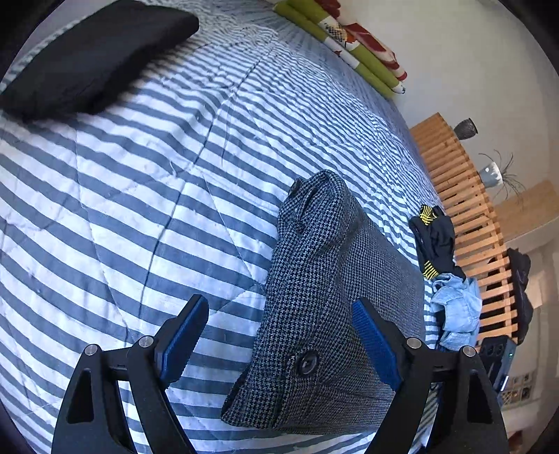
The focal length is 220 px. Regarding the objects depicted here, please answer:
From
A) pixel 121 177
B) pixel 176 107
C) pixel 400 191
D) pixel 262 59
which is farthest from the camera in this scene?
pixel 400 191

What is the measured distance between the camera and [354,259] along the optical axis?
16.5 cm

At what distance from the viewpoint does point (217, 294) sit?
0.145 metres

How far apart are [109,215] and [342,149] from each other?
329 mm

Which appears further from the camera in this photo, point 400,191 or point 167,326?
point 400,191

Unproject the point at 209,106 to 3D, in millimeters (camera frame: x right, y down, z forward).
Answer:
(-78, -142, 192)

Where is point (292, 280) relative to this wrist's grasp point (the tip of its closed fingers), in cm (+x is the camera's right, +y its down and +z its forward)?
(0.7, -0.7, 0.4)

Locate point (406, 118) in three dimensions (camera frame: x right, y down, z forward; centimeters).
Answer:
(108.3, -102.4, 141.0)

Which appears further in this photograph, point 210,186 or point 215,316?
point 210,186

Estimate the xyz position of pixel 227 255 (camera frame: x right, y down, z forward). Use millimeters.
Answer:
(-41, 14, 159)

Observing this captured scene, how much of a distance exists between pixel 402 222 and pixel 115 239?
441 millimetres

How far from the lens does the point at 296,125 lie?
27.3cm

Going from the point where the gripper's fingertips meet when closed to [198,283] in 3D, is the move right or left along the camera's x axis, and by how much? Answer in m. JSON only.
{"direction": "left", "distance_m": 0.057}

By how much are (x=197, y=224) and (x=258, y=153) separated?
0.105 meters

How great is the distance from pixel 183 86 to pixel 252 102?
9.2cm

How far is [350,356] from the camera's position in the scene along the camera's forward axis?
0.426 ft

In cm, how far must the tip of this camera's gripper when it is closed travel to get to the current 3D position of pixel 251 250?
5.3

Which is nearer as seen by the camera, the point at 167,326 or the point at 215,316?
the point at 167,326

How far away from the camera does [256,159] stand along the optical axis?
207 mm

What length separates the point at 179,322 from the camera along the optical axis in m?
0.080

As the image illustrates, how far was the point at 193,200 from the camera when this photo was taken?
0.155 m

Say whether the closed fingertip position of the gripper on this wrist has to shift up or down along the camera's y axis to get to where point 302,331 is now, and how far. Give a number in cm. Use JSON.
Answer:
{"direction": "down", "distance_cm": 2.1}

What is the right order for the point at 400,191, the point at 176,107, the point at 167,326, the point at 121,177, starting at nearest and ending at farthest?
the point at 167,326 < the point at 121,177 < the point at 176,107 < the point at 400,191

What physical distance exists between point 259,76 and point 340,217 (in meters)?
0.275

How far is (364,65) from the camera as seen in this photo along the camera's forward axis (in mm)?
872

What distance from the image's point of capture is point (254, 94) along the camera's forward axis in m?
0.243
